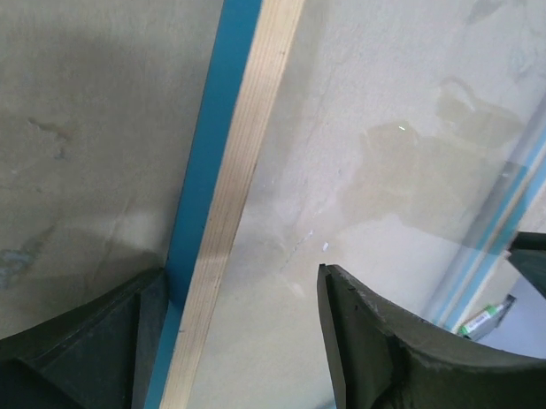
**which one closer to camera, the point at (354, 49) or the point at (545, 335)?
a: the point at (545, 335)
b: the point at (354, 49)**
b

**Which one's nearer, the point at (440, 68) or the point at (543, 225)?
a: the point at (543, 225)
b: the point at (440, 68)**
b

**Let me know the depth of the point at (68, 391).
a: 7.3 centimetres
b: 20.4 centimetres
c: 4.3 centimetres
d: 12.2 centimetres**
a

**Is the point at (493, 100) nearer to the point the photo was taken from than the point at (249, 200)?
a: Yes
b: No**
b

